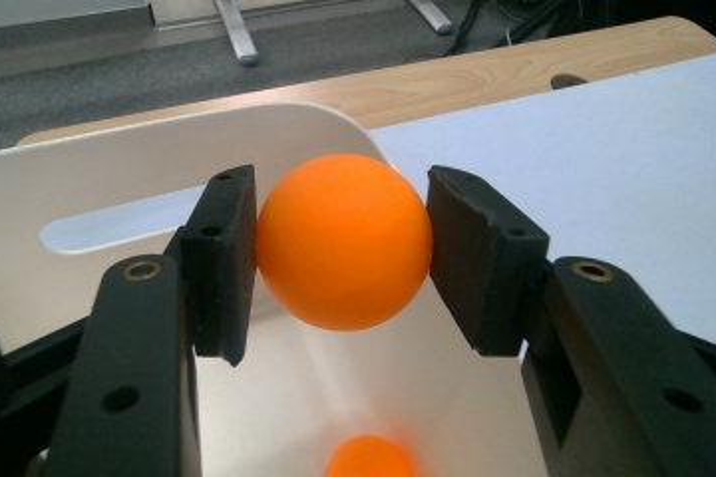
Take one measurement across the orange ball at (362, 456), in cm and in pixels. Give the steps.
Actual size ≈ 3.7 cm
Endpoints: (333, 456), (406, 456)
Size in the image = 406 - 333 = 73 px
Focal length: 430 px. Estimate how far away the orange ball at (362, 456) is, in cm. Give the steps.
Depth = focal length · actual size / size in the image = 430 · 3.7 / 73 = 21.8 cm
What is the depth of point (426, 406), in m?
0.178
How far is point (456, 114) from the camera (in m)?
0.394
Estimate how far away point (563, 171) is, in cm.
36.2
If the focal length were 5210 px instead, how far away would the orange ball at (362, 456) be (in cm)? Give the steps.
Depth = focal length · actual size / size in the image = 5210 · 3.7 / 73 = 264.1 cm
